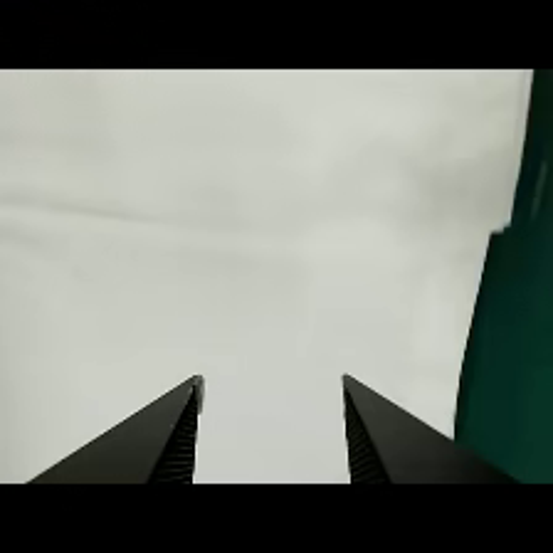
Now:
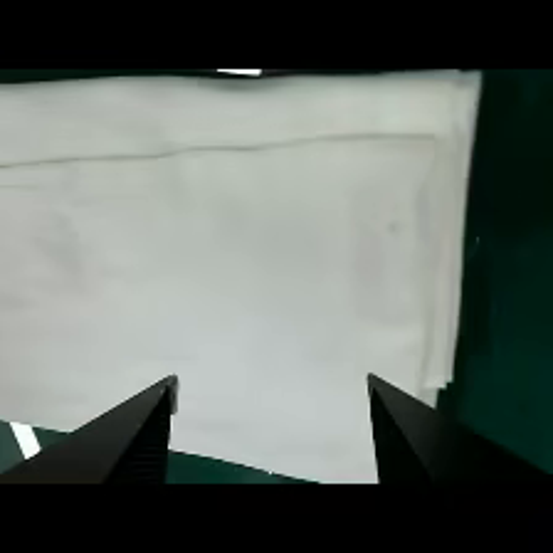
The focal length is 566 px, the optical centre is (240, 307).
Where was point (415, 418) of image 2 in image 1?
on the gripper
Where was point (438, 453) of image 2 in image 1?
on the gripper
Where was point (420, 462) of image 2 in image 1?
on the gripper
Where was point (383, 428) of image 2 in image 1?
on the gripper
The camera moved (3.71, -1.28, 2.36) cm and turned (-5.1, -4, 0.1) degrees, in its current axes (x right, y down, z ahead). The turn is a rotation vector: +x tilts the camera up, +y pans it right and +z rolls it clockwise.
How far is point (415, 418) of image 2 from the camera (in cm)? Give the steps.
In image 1: it moves with the camera, so can't triangulate
Estimated depth ≈ 13.1 cm
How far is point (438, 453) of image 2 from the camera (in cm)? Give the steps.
In image 1: it moves with the camera, so can't triangulate
Estimated depth ≈ 11.4 cm
